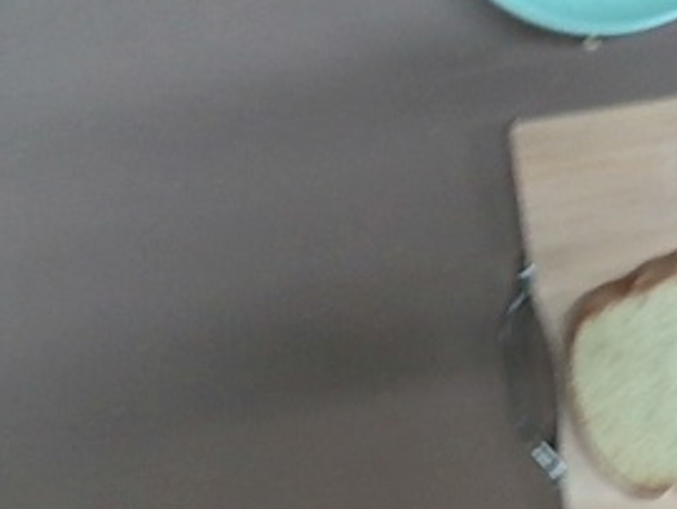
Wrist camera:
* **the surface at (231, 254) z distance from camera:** 0.460 m
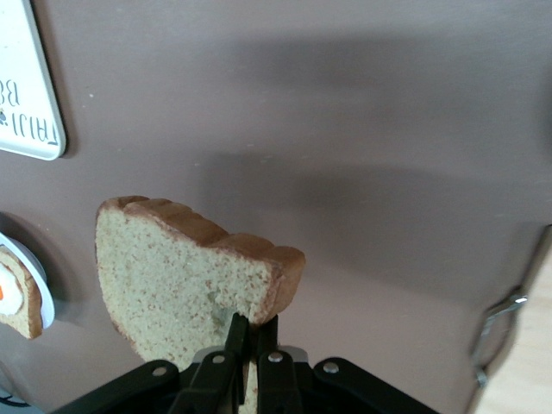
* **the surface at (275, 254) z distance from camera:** 0.148 m
